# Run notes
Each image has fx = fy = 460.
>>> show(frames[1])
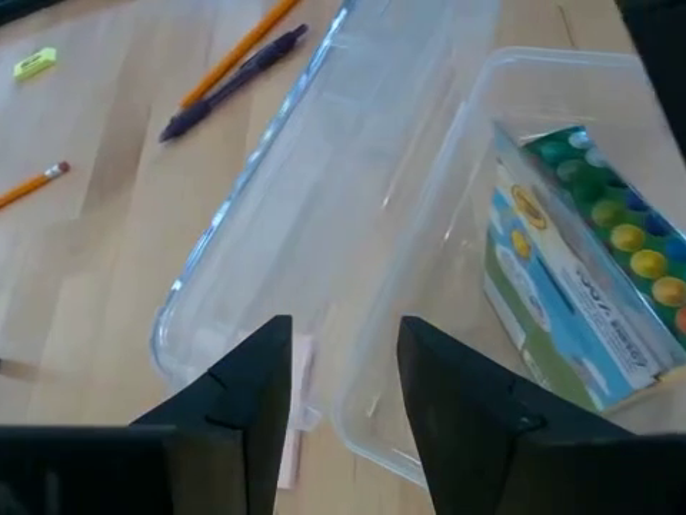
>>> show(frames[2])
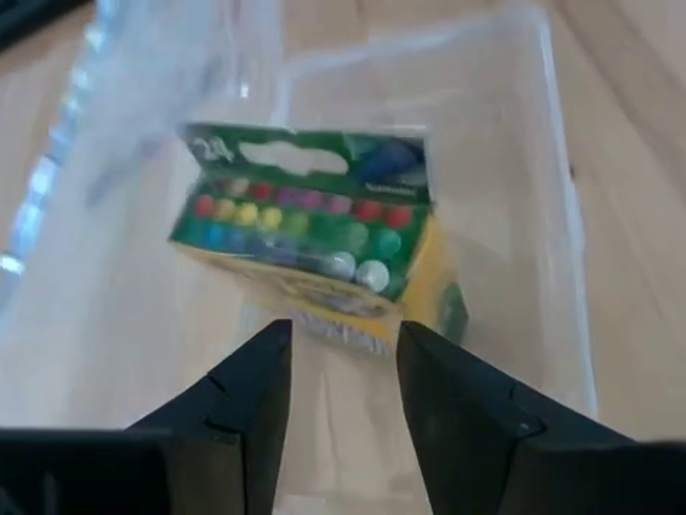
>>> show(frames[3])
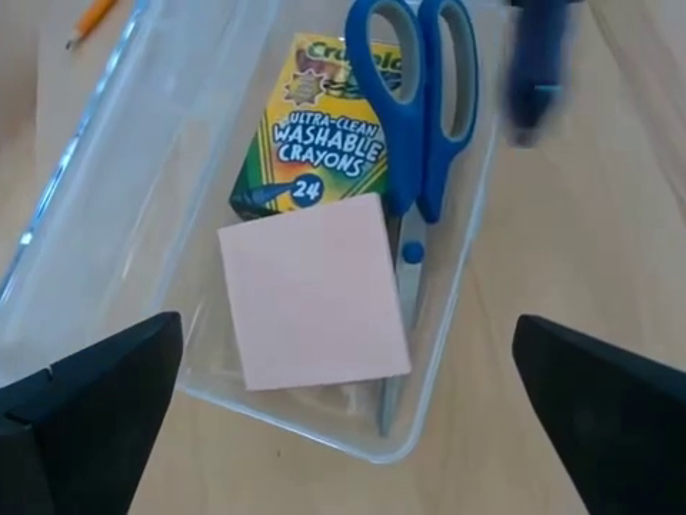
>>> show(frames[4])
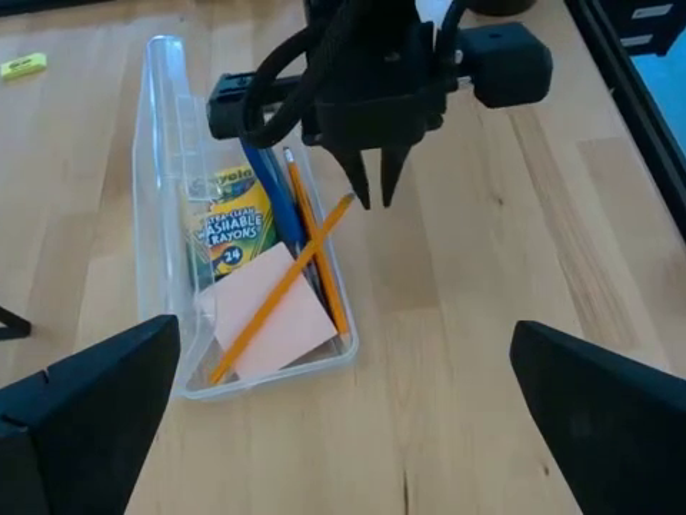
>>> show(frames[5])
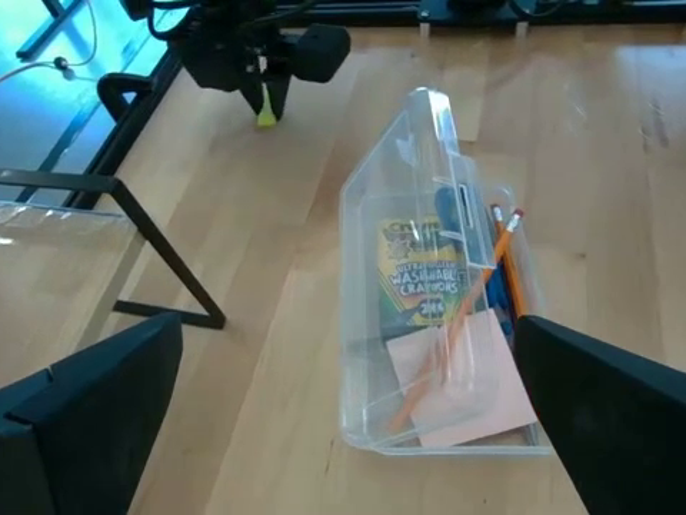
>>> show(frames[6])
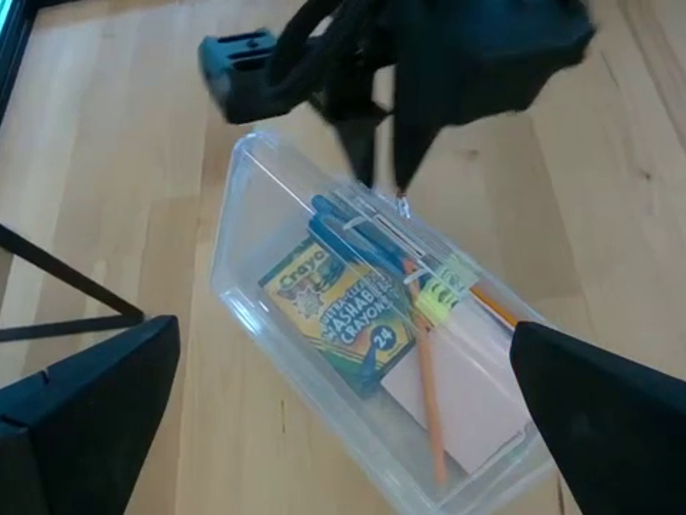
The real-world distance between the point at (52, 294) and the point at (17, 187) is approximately 13.6 cm.
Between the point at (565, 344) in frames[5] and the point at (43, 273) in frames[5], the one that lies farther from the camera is the point at (43, 273) in frames[5].
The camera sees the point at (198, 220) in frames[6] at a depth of 38.8 cm.
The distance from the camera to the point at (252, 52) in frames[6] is 18.9 cm.
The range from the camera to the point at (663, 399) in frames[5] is 7.2 cm.
